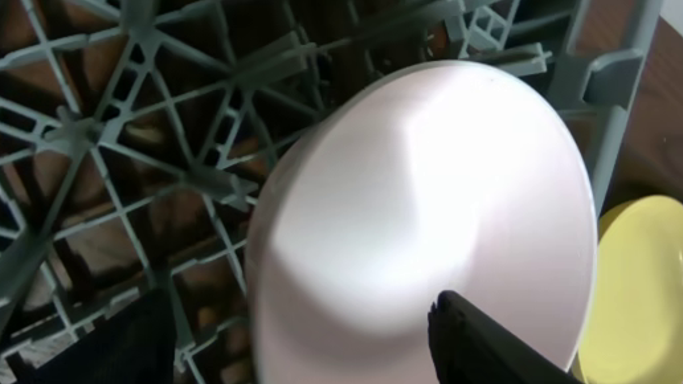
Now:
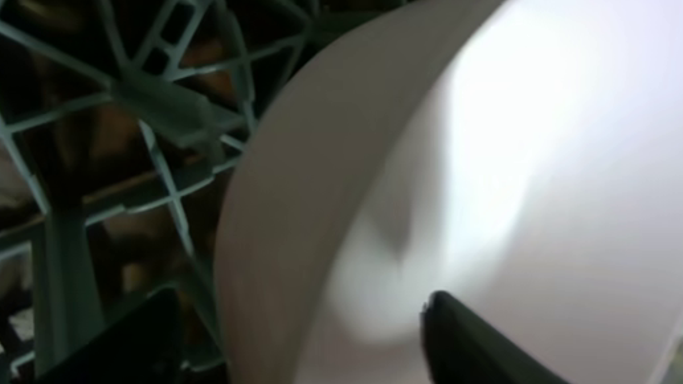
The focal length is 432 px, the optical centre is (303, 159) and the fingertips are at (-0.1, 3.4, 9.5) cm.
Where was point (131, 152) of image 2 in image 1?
[199, 222]
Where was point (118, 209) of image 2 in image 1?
[192, 262]
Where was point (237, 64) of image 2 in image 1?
[266, 151]
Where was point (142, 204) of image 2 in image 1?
[208, 256]
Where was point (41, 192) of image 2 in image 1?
[143, 253]
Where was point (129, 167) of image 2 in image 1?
[197, 233]
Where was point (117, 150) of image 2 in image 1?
[189, 221]
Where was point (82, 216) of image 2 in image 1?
[169, 268]
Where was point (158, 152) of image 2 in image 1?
[217, 219]
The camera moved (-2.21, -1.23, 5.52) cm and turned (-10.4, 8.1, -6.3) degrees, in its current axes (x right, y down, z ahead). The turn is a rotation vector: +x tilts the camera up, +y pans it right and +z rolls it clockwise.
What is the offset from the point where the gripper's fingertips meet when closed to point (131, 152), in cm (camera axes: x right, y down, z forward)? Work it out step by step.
In image 1: (199, 222)
Lens distortion: small
Without the rotation = (199, 222) rotated by (10.4, -8.1, 6.3) degrees = (130, 129)
Parallax in y = 129 - 152 = -23 px
Pixels from centre = 129 - 159 = -30 px
Depth = (focal length * move down - pixels from centre * move ahead) / parallax = (432 * (-1.23) - (-30) * 5.52) / (-23) = (-531.36 - (-165.6)) / (-23) = -365.76 / (-23) = 15.9 cm
Right of the camera = (x - centre x) * depth / focal length = (131 - 303) * 15.9 / 432 = -6.3 cm
Down from the camera = (y - centre y) * depth / focal length = (152 - 159) * 15.9 / 432 = -0.3 cm
From the fingertips = (right, down, depth) - fingertips = (-6.3, -0.3, 15.9) - (-0.1, 3.4, 9.5) = (-6.2, -3.7, 6.4) cm
Is that point where the fingertips would close? no
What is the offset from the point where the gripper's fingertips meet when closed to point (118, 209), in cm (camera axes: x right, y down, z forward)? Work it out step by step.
In image 1: (192, 262)
Lens distortion: small
Without the rotation = (192, 262) rotated by (10.4, -8.1, 6.3) degrees = (121, 168)
Parallax in y = 168 - 209 = -41 px
Pixels from centre = 168 - 159 = 9 px
Depth = (focal length * move down - pixels from centre * move ahead) / parallax = (432 * (-1.23) - 9 * 5.52) / (-41) = (-531.36 - 49.68) / (-41) = -581.04 / (-41) = 14.2 cm
Right of the camera = (x - centre x) * depth / focal length = (118 - 303) * 14.2 / 432 = -6.1 cm
Down from the camera = (y - centre y) * depth / focal length = (209 - 159) * 14.2 / 432 = 1.6 cm
From the fingertips = (right, down, depth) - fingertips = (-6.1, 1.6, 14.2) - (-0.1, 3.4, 9.5) = (-6.0, -1.8, 4.7) cm
Is that point where the fingertips would close? no
